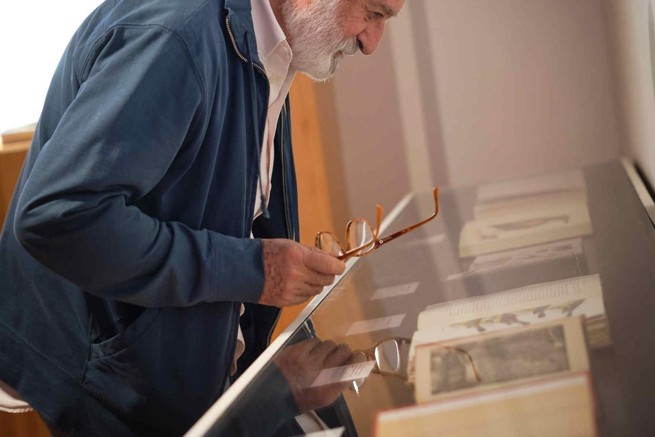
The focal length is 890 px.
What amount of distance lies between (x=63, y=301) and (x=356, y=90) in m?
1.90

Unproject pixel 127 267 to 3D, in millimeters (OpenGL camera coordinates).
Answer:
(-257, -63, -1149)

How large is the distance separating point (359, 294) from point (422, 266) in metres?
0.20

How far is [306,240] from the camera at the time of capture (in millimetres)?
2656

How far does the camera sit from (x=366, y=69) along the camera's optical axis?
3081mm

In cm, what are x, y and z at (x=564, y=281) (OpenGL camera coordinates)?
(32, -9, -120)

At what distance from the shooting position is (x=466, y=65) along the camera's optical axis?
3.07 metres

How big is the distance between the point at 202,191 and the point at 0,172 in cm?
157

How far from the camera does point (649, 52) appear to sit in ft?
5.13

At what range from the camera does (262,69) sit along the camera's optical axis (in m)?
1.32

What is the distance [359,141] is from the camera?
3.12 m

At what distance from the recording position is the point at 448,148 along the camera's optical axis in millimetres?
3112

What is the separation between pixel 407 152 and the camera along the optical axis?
311 cm

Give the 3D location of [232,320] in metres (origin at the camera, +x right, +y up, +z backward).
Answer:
(-0.14, -0.15, -1.35)

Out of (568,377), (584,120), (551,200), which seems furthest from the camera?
(584,120)

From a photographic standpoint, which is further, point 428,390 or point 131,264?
point 131,264

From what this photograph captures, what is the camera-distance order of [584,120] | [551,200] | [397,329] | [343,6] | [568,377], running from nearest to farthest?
1. [568,377]
2. [397,329]
3. [343,6]
4. [551,200]
5. [584,120]

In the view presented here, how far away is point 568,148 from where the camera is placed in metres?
3.04

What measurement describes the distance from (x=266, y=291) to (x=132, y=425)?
32 cm

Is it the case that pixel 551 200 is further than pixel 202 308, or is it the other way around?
pixel 551 200

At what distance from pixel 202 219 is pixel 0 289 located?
346mm

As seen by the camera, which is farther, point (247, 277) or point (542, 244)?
point (542, 244)

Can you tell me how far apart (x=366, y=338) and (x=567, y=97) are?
214 cm
